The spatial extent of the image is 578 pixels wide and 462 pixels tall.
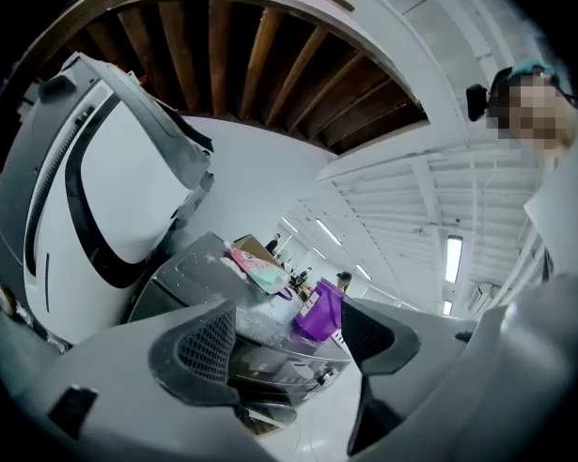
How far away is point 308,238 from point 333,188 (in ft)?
10.187

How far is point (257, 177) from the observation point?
1395mm

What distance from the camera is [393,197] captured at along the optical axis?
5.601ft

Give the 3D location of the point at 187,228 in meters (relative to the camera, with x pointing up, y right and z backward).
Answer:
(0.021, -0.979, -1.200)

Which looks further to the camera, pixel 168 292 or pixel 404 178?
pixel 404 178

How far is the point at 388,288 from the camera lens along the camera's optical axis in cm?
439.4

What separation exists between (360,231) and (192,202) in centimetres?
309.0

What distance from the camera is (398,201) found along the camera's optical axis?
1.691 metres

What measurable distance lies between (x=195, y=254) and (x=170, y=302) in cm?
18.1

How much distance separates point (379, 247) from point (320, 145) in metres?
2.703

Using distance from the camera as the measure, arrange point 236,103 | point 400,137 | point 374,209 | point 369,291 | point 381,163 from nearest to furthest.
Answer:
1. point 400,137
2. point 236,103
3. point 381,163
4. point 374,209
5. point 369,291

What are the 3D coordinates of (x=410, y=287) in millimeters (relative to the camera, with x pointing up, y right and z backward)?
(-1666, 3524, -3239)

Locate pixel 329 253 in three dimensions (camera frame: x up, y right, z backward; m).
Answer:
(-0.876, 1.594, -5.453)

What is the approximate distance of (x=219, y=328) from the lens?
6.3cm

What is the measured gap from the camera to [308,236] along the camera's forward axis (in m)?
5.224

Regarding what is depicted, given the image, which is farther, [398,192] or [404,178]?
[398,192]

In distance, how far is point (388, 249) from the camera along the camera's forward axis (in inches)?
110.61

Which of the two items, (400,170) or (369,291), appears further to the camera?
(369,291)

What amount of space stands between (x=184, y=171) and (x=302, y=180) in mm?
1430

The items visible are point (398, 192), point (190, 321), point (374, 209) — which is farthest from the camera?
point (374, 209)

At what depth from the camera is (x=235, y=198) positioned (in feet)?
4.416

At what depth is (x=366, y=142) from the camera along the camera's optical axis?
1328 millimetres

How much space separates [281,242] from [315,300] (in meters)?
5.052
